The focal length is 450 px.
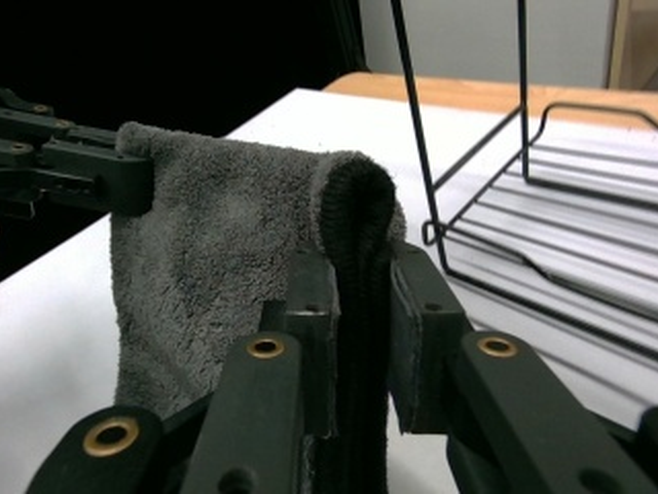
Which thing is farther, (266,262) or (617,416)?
(617,416)

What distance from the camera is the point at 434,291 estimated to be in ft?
0.273

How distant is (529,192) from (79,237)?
0.440 m

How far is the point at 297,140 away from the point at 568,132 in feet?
0.881

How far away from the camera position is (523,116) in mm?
297

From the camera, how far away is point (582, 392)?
213mm

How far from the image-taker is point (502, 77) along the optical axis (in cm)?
157.4

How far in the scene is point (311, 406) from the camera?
0.076 m

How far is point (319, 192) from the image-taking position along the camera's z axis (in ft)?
0.311

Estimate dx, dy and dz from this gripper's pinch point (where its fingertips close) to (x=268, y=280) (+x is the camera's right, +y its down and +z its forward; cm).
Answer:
(-2.3, 0.3, 1.4)

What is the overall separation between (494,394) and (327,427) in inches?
1.21

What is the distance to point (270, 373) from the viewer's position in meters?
0.061

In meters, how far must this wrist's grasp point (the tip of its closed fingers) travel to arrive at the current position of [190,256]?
0.070

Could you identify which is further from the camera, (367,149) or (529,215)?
(367,149)

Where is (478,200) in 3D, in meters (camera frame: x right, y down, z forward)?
(0.111, -0.035, 0.337)

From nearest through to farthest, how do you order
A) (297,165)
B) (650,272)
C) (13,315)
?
(297,165) < (650,272) < (13,315)

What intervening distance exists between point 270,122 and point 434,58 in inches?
53.78

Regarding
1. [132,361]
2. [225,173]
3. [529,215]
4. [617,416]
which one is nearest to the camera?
[225,173]

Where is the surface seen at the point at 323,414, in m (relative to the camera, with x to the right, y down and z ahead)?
(-0.001, 0.029, 0.076)

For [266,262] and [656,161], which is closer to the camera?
[266,262]

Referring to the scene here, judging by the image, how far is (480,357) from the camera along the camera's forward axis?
0.068 metres

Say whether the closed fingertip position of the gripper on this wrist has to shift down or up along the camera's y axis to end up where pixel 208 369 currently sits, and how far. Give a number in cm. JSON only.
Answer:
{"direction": "down", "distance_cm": 3.3}

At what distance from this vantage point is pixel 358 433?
0.091 metres

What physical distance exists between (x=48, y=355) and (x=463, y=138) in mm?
392

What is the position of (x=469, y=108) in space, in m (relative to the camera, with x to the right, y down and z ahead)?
(0.149, -0.148, 0.479)

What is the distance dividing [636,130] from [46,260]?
555 millimetres

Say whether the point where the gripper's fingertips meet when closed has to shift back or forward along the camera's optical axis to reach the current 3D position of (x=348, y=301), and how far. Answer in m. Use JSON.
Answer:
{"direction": "back", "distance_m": 0.018}
